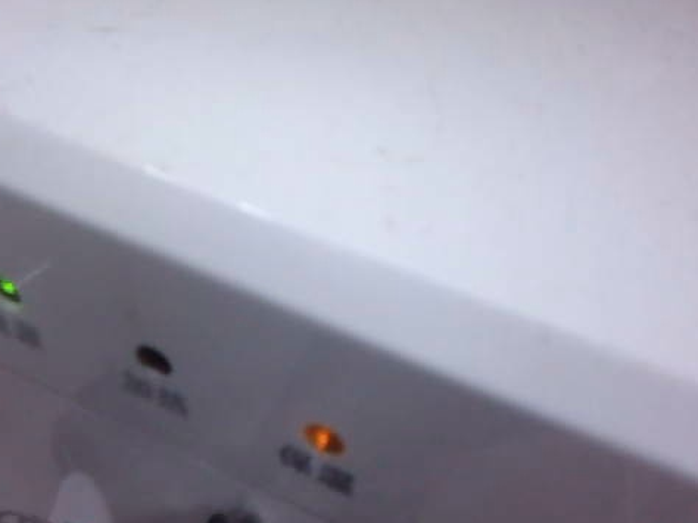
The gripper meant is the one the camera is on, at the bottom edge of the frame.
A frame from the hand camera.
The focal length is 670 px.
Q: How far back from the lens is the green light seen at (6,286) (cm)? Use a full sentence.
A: From the lens, the green light seen at (6,286) is about 9.1 cm away.
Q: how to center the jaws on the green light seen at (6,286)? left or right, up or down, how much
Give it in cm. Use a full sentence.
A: Along its own axes, the gripper should go toward the green light seen at (6,286) by 3.0 cm left and 3.0 cm up.
